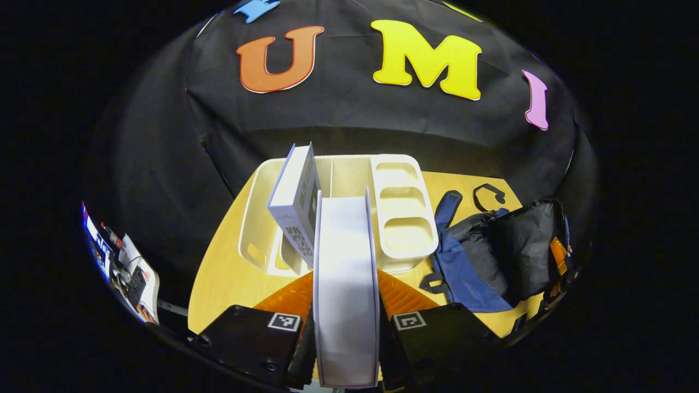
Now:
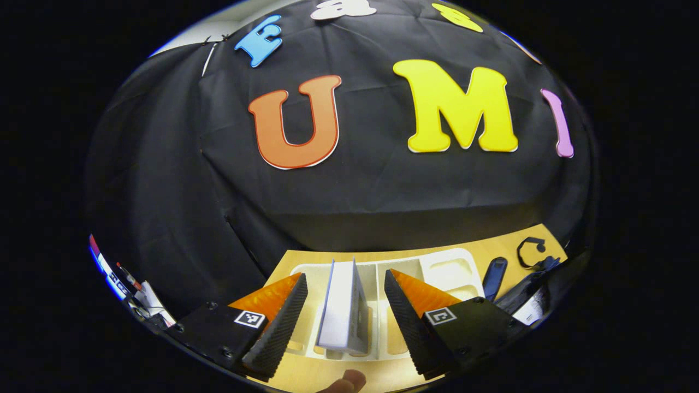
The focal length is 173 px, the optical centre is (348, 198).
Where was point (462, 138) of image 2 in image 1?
[424, 78]
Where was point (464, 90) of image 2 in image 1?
[433, 47]
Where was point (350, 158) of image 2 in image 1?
[321, 83]
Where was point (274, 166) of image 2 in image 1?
[252, 91]
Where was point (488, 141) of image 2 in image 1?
[449, 86]
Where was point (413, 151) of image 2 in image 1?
[377, 82]
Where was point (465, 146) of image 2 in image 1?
[426, 85]
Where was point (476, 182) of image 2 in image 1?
[433, 116]
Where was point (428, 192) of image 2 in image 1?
[386, 116]
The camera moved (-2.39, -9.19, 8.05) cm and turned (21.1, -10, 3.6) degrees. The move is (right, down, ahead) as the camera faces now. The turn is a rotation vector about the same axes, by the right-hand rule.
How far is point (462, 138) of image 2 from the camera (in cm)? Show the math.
Match in image 1: (424, 78)
Lens distortion: too large to triangulate
Depth by eye ≈ 34.5 cm
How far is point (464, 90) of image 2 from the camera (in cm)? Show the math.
Match in image 1: (433, 47)
Lens distortion: too large to triangulate
Depth by eye ≈ 28.3 cm
